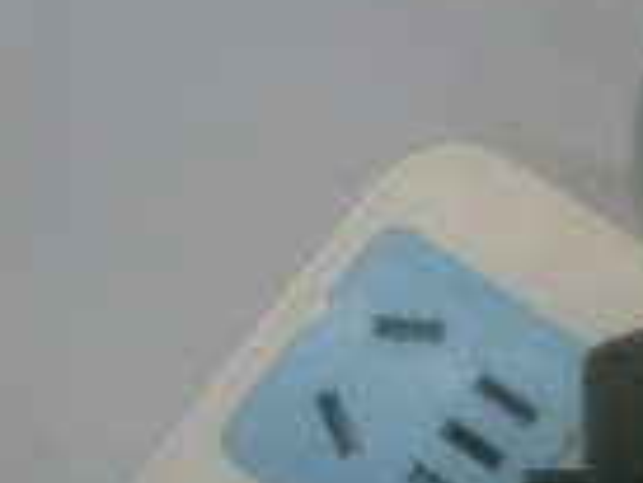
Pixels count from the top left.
How far into the scene is pixel (119, 58), counting from the camera? (in centimetres) Format: JSON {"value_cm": 17.8}
Can you measure pixel (82, 405) to pixel (58, 363)? (in centimetres) Format: JSON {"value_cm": 0.8}
Tell me the distance between the camera and pixel (82, 405). (in centimetres) Format: JSON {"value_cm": 15.8}
Please determine how far apart pixel (532, 452) and pixel (617, 236) are. (in centimetres) Format: JSON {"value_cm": 2.8}
Does pixel (58, 363) lie farther from the camera than pixel (438, 311)? Format: JSON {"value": true}
Pixel (532, 452) is how far from the camera? (in centimetres) Format: JSON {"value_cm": 11.1}
Is pixel (617, 236) more than 5.4 cm from where the picture was taken? Format: JSON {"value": true}
